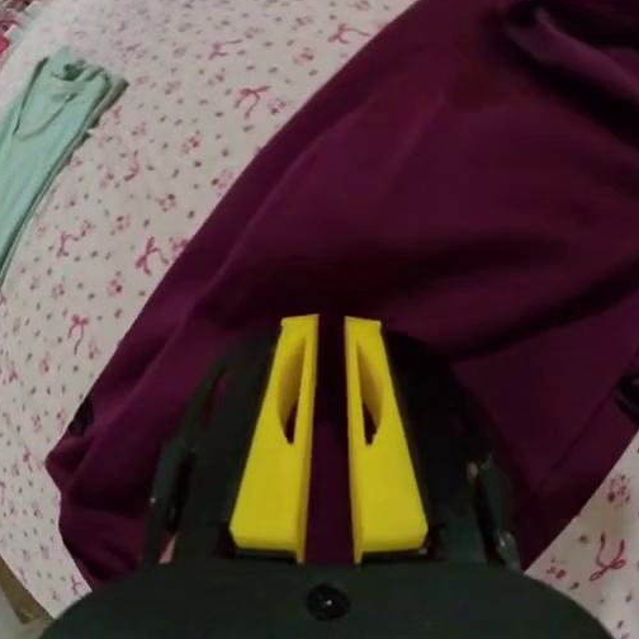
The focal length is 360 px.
Prompt: Report the depth value at the surface at (563,344).
1) 13 cm
2) 22 cm
Response: 1)

Prompt: Along the viewing direction, how far away is the surface at (25,332)?
1) 12 cm
2) 17 cm
3) 25 cm
4) 8 cm
Response: 3)

Prompt: how far away is the surface at (503,280) from the camera in this shot
1) 32 cm
2) 7 cm
3) 3 cm
4) 15 cm
Response: 4)

Prompt: Work out how far the surface at (486,96) is from the camera's viewpoint.
1) 63 cm
2) 16 cm
3) 31 cm
Response: 2)

